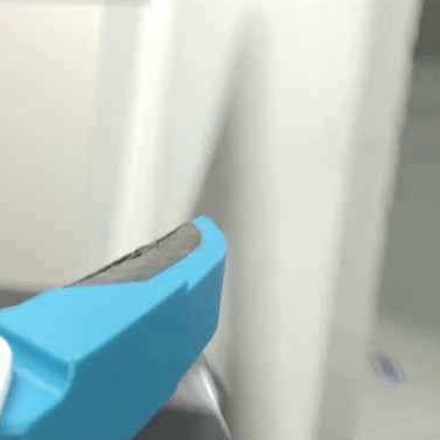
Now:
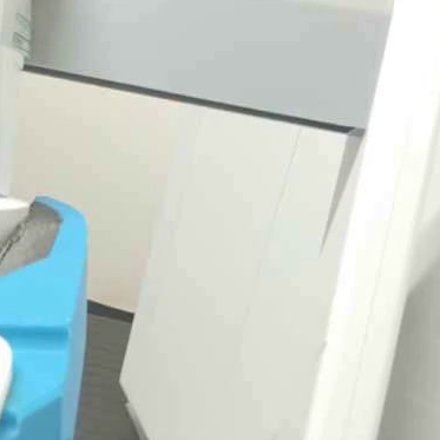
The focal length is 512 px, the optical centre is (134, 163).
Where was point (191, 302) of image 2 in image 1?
[117, 203]
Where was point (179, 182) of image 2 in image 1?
[103, 124]
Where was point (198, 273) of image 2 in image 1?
[119, 179]
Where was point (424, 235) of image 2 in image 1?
[227, 67]
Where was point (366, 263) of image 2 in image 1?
[152, 34]
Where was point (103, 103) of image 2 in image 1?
[55, 121]
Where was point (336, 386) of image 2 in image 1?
[143, 101]
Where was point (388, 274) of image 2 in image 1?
[164, 36]
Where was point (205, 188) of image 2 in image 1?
[119, 117]
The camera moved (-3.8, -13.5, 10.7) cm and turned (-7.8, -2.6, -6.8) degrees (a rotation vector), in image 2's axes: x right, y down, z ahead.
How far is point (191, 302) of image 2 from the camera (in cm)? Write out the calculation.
In image 1: (117, 203)
Lens distortion: small
With the camera's turn undone = (117, 203) rotated by (7.8, 2.6, 6.8) degrees = (140, 132)
Shift in y = 132 - 302 = -170 px
Pixels from centre = 132 - 163 = -31 px
Depth = (focal length · move down - pixels from centre · move ahead) / shift = (512 · (-13.5) - (-31) · 10.7) / (-170) = (-6912 - (-331.7)) / (-170) = -6580.3 / (-170) = 38.7 cm
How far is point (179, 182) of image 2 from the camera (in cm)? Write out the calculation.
In image 1: (103, 124)
Lens distortion: small
With the camera's turn undone = (103, 124) rotated by (7.8, 2.6, 6.8) degrees = (135, 51)
Shift in y = 51 - 182 = -131 px
Pixels from centre = 51 - 163 = -112 px
Depth = (focal length · move down - pixels from centre · move ahead) / shift = (512 · (-13.5) - (-112) · 10.7) / (-131) = (-6912 - (-1198.4)) / (-131) = -5713.6 / (-131) = 43.6 cm
